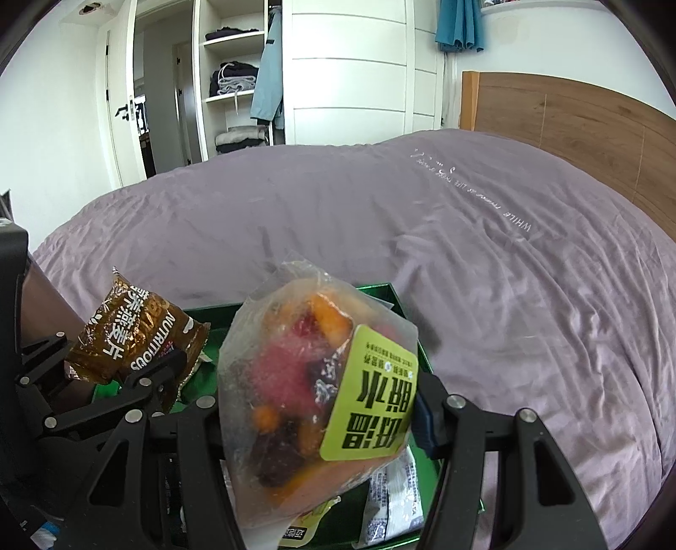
(1) What's the distance from my viewpoint to the brown bag at pixel (x=135, y=339) (inches)? Return JSON.
Solution: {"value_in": 4.6}
(2) Along the viewing direction, how far away is the lime label at pixel (x=370, y=398) (inches)? Return JSON.
Solution: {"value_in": 2.8}
(3) Which one is closer to the lens, the white wrapped snack at pixel (x=393, y=499) or the spot at pixel (x=497, y=164), in this image? Return JSON.
Solution: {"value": "white wrapped snack at pixel (x=393, y=499)"}
(4) Please tell me the depth of the spot at pixel (x=243, y=206) as seen from the camera. Answer in inches. Return JSON.
Solution: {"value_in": 17.7}
(5) How far are the brown bag at pixel (x=135, y=339) and the lime label at pixel (x=370, y=398) from each other (inches)? Return JSON.
Solution: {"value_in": 5.2}
(6) the spot at pixel (x=477, y=276) vs the spot at pixel (x=119, y=180), which is further away
Return JSON.
Solution: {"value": "spot at pixel (x=119, y=180)"}
